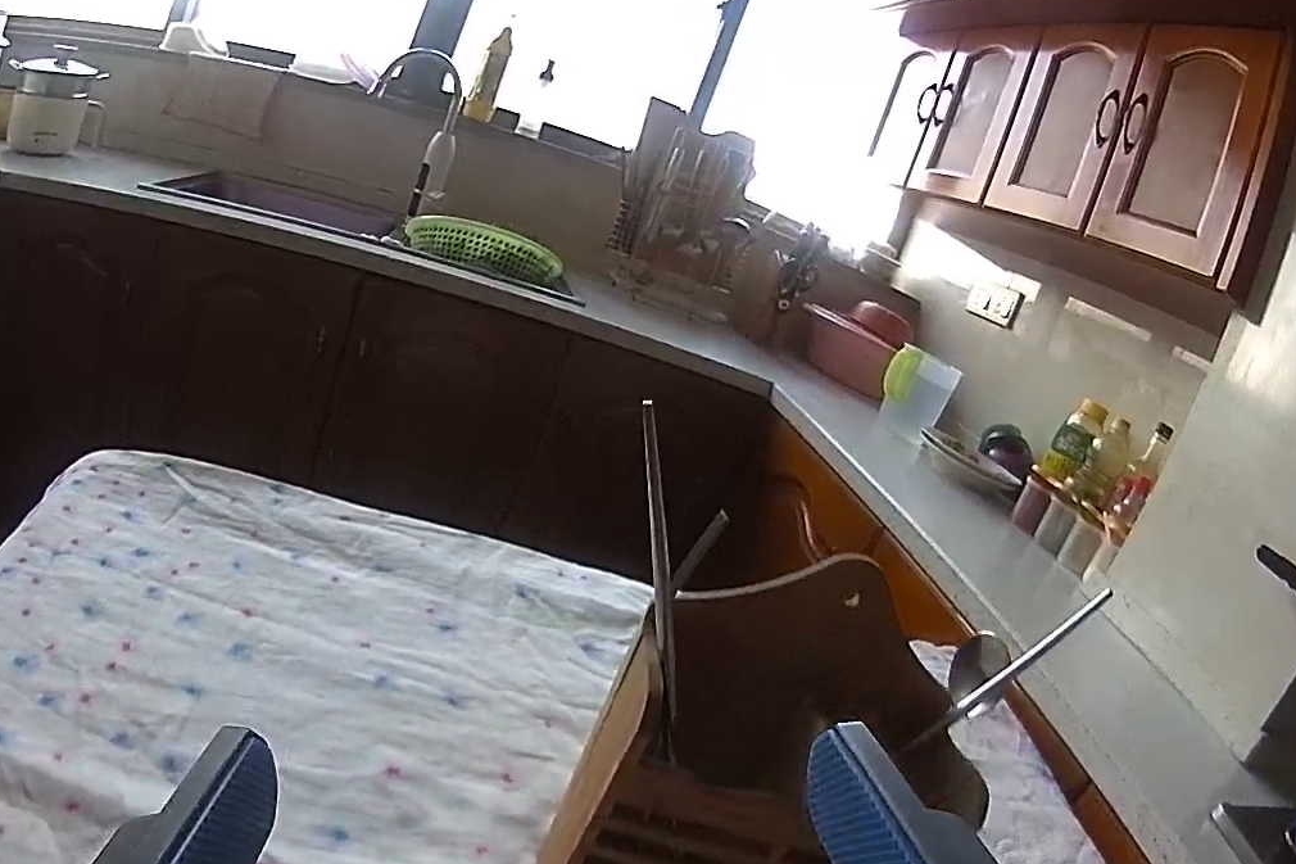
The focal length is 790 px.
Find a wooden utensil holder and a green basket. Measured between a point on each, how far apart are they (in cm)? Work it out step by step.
Wooden utensil holder: at (690, 863), depth ≈ 26.8 cm
Green basket: at (468, 243), depth ≈ 128.7 cm
Offset across the image ≈ 62.7 cm
Depth offset = 128.7 − 26.8 = 101.9 cm
Distance = √(offset across the image² + depth offset²) = √(62.7² + 101.9²) = 119.6 cm
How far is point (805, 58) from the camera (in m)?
1.69
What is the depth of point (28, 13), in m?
1.43
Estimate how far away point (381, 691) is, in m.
0.41
